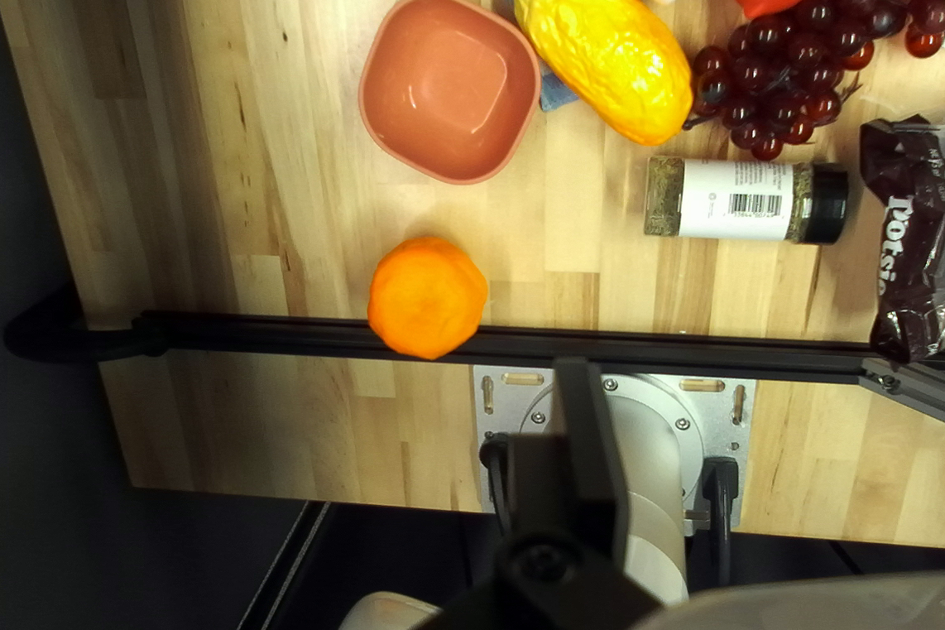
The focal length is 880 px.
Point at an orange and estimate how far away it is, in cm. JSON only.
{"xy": [427, 295], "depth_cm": 51.9}
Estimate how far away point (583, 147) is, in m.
0.517
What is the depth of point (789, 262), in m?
0.530
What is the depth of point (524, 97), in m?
0.492
